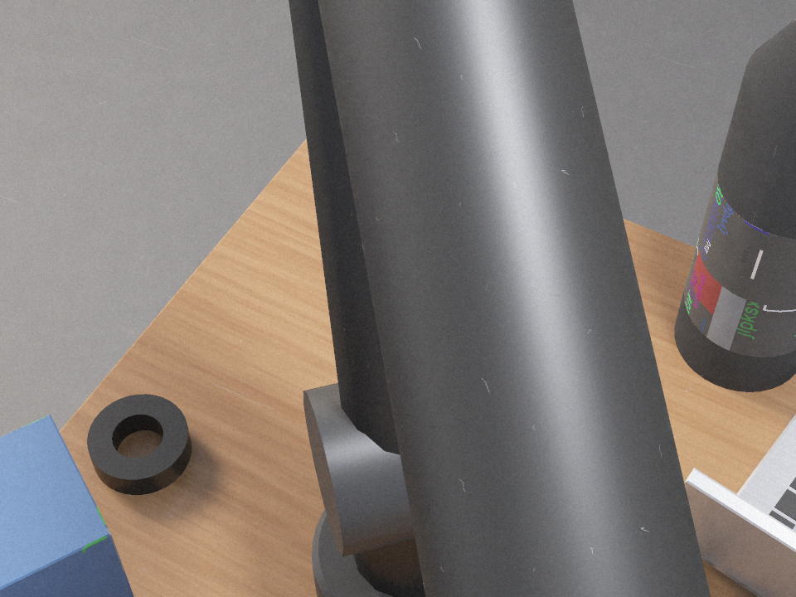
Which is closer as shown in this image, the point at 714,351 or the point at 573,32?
the point at 573,32

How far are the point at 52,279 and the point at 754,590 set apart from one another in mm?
1355

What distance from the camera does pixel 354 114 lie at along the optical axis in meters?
0.331

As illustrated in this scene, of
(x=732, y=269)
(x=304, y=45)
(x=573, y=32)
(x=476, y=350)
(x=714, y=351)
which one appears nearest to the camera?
(x=476, y=350)

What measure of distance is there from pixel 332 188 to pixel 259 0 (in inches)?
71.57

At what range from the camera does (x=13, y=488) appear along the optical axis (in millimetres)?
583

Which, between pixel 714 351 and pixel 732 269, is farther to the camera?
pixel 714 351

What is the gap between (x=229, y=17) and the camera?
2269 millimetres

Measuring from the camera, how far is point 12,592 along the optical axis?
0.561 m

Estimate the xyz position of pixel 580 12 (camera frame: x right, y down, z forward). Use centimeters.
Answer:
(31.3, -49.1, 227.6)

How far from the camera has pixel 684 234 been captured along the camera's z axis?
1970 mm

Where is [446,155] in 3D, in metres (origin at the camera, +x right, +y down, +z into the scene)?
(0.011, -0.034, 0.311)

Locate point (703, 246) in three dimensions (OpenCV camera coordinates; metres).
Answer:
(0.188, -0.032, 0.816)

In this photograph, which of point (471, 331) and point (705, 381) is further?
point (705, 381)

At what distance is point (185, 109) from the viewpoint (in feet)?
6.993

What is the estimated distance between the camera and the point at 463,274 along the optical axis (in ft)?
1.000

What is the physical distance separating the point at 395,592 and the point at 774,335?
287 millimetres

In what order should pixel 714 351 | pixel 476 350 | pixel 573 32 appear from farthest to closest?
1. pixel 714 351
2. pixel 573 32
3. pixel 476 350

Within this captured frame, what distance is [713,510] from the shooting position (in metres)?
0.639

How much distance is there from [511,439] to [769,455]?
57.8cm

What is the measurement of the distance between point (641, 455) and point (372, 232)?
85 mm

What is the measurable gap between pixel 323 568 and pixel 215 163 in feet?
4.503

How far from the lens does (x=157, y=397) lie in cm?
84.8
